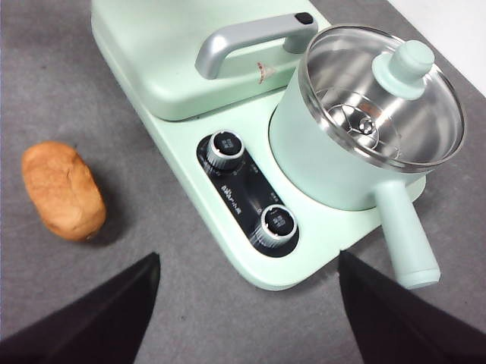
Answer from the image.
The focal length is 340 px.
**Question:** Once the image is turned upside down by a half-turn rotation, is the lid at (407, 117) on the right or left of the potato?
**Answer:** Left.

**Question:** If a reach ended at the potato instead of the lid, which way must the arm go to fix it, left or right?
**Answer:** Right.

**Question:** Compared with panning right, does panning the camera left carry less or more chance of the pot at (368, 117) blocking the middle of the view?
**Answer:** Less.

